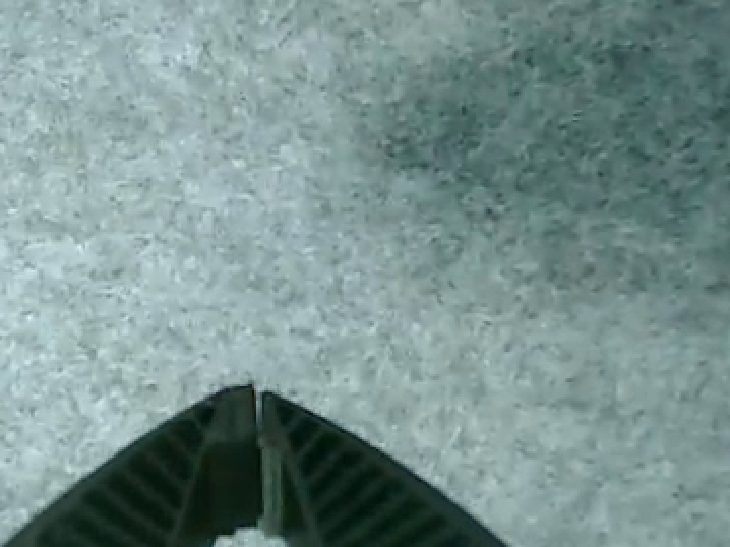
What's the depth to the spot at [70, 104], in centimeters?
17.0 centimeters
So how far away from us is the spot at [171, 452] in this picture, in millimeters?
116 millimeters
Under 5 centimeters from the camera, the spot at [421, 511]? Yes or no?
no
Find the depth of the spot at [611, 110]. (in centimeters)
16.9 centimeters
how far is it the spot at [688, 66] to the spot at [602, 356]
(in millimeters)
57 millimeters
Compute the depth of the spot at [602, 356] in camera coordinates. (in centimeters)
18.3 centimeters
